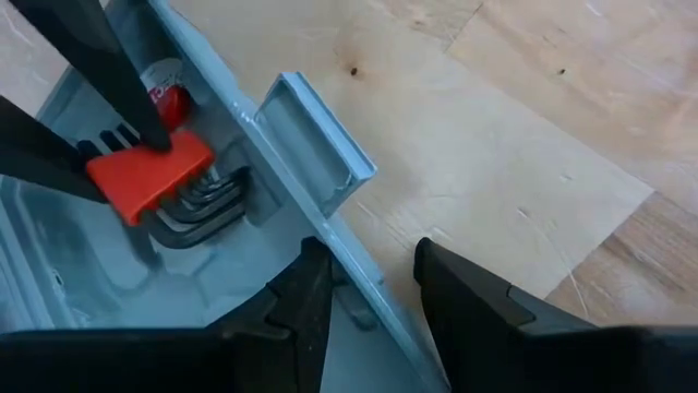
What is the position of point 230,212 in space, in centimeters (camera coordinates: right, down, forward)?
(-4.2, 0.5, 12.4)

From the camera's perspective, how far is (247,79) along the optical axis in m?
0.12

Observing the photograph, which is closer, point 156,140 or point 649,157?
point 649,157

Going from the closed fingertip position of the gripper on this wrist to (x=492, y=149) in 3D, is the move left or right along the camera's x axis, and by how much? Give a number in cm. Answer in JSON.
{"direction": "right", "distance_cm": 2.7}

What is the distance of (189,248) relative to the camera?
0.13m

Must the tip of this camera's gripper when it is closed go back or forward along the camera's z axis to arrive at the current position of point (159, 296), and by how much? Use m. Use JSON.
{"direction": "forward", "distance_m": 0.031}

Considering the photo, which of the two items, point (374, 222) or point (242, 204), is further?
point (242, 204)

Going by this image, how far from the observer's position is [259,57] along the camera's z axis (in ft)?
0.39

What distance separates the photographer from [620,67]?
8.3 cm

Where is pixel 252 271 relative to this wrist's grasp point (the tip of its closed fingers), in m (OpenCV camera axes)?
(-0.044, 0.007, 0.015)

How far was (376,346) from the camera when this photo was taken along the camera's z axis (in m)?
0.11

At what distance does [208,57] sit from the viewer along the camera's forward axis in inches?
4.88

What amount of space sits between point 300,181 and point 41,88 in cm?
14.9

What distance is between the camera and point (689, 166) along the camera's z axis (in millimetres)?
78

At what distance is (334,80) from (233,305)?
0.09 meters

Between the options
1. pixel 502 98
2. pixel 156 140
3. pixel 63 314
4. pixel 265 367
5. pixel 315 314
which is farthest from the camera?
pixel 63 314

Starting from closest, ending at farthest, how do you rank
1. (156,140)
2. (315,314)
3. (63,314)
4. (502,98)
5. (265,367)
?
(265,367) < (315,314) < (502,98) < (156,140) < (63,314)

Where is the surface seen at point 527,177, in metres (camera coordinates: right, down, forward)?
(0.046, -0.005, 0.090)

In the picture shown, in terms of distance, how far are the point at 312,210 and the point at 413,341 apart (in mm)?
45

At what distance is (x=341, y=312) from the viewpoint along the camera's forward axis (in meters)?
0.11

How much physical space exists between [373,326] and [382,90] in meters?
0.07

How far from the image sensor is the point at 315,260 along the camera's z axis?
87mm

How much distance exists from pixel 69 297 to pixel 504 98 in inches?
7.31

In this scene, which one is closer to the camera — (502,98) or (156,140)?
(502,98)

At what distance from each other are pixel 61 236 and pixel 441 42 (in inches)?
6.71

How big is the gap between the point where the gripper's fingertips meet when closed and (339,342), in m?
0.03

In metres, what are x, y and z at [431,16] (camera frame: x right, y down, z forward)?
(0.023, -0.051, 0.099)
